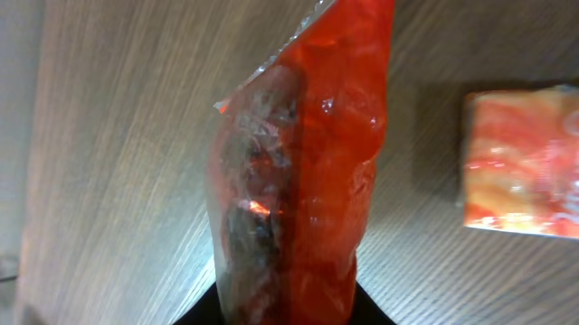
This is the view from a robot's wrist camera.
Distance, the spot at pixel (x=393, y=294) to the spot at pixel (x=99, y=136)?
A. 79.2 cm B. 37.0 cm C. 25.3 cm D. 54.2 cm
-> C
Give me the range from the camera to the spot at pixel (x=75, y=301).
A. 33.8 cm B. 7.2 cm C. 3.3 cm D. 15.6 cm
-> A
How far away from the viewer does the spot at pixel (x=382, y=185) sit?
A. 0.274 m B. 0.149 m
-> B
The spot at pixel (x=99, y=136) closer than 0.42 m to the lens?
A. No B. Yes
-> B
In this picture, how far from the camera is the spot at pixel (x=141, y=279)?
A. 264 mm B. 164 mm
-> A
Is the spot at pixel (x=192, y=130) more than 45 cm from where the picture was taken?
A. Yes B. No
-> B
